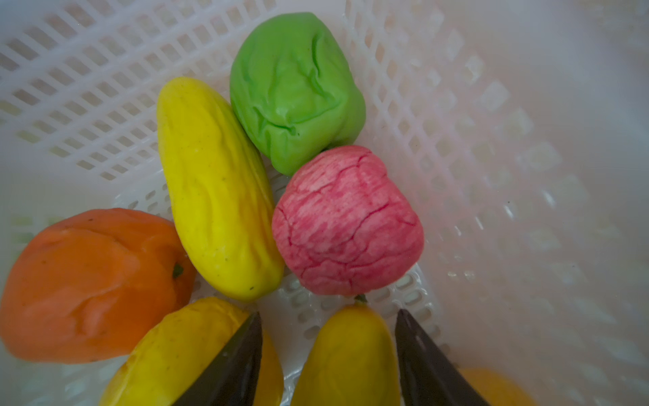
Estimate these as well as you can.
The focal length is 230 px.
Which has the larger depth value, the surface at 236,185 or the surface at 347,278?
surface at 236,185

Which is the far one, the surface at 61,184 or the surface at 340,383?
surface at 61,184

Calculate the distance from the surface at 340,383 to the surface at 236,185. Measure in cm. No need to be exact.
9

